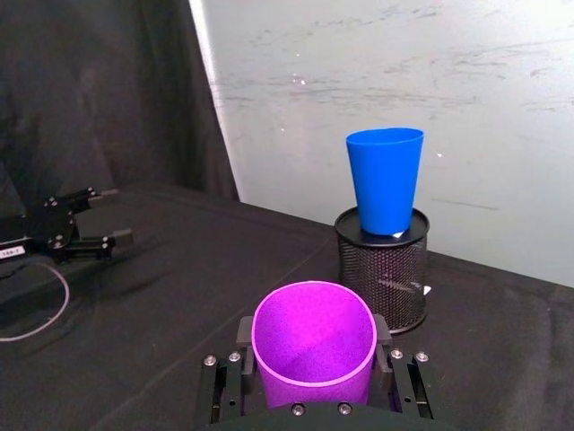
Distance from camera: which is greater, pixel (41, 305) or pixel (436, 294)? My answer is pixel (41, 305).
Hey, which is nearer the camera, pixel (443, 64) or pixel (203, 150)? Should be pixel (443, 64).
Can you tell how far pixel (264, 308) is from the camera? Around 16 centimetres.
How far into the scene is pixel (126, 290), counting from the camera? Roughly 45 centimetres from the viewpoint.
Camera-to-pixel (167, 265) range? 50 centimetres, roughly.
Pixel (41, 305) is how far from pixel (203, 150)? 66 centimetres
